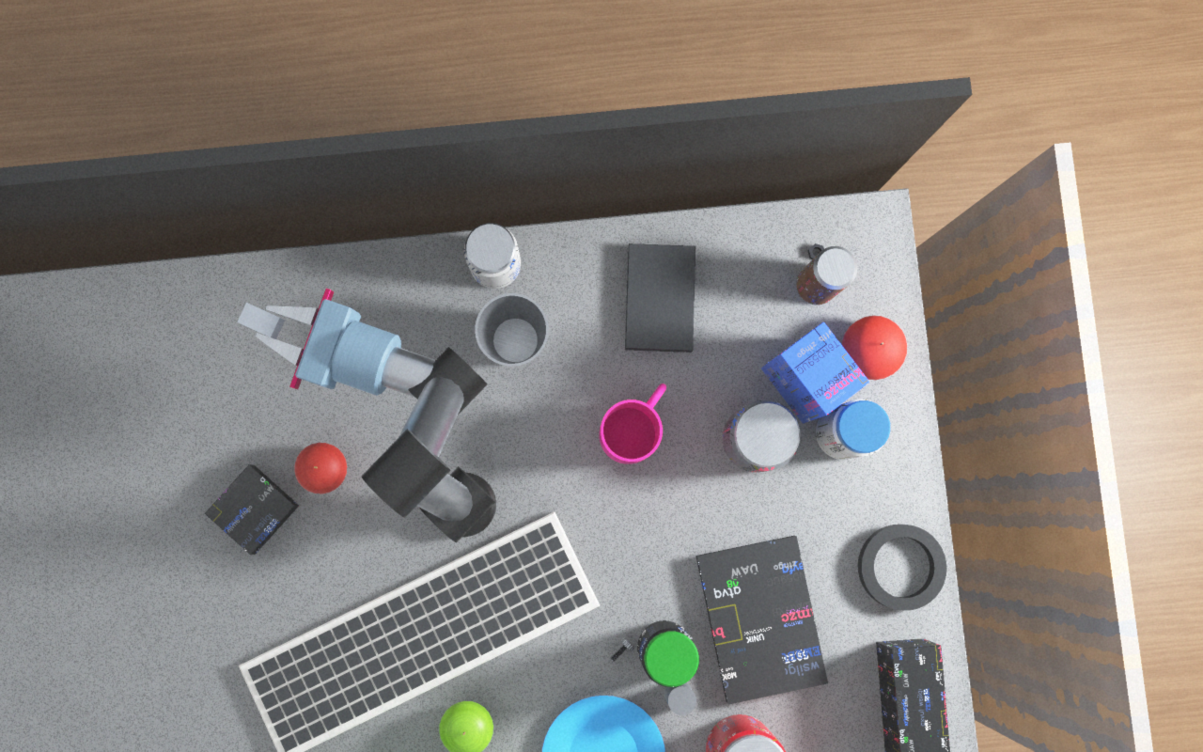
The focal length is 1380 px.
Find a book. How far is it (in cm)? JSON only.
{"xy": [761, 619], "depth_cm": 172.1}
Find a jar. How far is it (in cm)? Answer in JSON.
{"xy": [761, 436], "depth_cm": 165.5}
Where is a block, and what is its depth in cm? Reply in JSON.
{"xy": [260, 321], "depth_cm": 155.9}
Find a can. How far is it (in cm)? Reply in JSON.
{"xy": [826, 275], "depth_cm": 165.0}
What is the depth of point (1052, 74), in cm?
251.9
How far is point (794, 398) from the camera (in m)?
1.704
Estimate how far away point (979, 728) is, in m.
2.406
